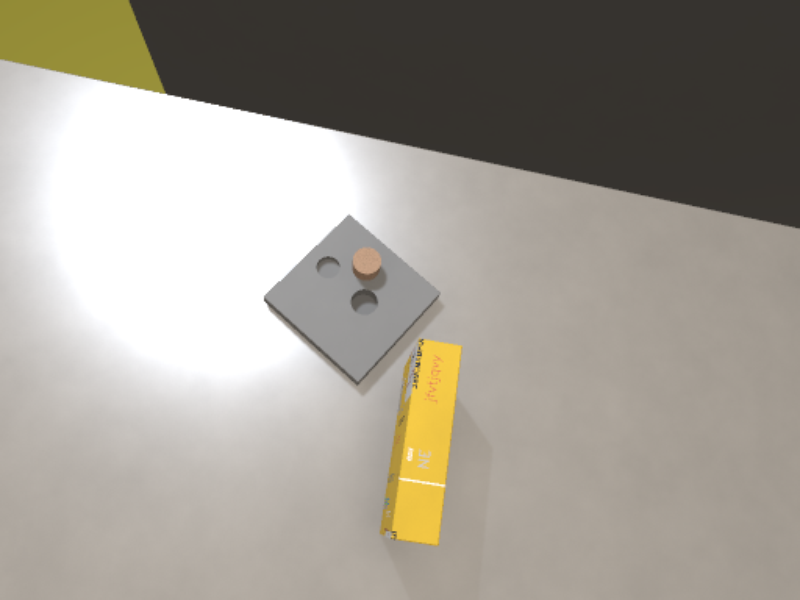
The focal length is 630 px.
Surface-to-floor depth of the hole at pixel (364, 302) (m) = 0.015 metres
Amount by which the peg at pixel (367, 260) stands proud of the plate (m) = 0.018 metres
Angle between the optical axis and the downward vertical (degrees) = 19°
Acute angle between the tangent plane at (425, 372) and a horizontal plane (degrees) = 0°
